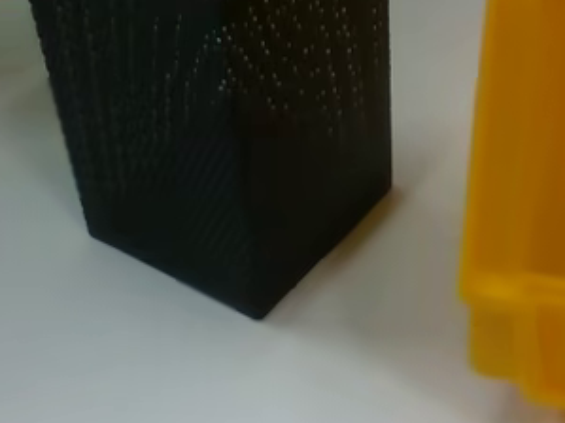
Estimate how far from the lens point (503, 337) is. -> 0.264 m.
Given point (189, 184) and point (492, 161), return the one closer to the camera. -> Point (492, 161).
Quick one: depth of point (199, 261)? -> 0.331 m.
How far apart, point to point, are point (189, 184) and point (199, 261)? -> 0.030 m.
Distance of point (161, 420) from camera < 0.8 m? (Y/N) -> Y.
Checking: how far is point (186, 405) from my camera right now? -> 0.311 m.
